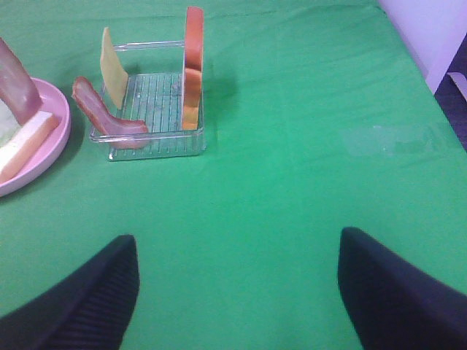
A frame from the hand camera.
Camera's-eye view: which sideways move, right or left, would risk hitting the cheese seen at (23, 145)?
Answer:
left
To set a cup down right next to the cheese, which side of the image should it go on, left or right?
Answer:
left
Which half of a mirrored copy of this photo contains the bacon strip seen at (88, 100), left or right?
Answer:
right
Suppose the bacon strip stays put and the gripper edges right from the camera's view. Does the gap between them shrink?
Answer:
no
